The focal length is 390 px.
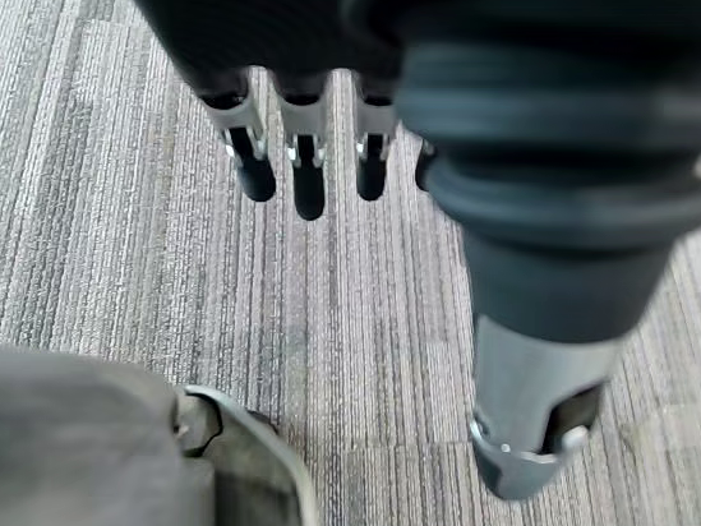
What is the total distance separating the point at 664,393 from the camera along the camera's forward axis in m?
0.488

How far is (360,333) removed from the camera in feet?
1.309

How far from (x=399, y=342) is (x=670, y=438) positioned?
14.68 inches

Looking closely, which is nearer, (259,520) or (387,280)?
(259,520)

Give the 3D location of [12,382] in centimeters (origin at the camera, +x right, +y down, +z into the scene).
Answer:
(-12.3, 4.4, 13.7)

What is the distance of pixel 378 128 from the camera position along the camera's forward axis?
146 mm

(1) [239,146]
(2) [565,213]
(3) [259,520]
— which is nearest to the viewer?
(2) [565,213]

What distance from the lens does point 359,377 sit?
1.255 feet

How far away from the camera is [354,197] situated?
18.08 inches

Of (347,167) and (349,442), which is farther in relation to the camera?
(347,167)

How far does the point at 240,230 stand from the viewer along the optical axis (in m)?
0.404

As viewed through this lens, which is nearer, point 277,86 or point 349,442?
point 277,86

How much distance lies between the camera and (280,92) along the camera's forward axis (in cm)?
11.7

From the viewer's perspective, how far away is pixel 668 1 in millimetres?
39

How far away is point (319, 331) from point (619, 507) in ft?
1.278

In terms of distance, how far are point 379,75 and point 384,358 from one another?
344mm

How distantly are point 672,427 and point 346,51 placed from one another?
2.030 ft

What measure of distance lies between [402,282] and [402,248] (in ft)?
0.141

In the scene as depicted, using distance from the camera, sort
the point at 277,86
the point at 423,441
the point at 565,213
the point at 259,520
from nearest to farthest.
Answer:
the point at 565,213
the point at 277,86
the point at 259,520
the point at 423,441

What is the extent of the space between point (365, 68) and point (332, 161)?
400 millimetres

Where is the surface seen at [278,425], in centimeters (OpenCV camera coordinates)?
(-6.5, 14.8, 34.3)

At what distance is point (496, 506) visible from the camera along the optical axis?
0.376m

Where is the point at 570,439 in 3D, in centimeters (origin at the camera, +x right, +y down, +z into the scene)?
(3.8, 3.0, 6.5)
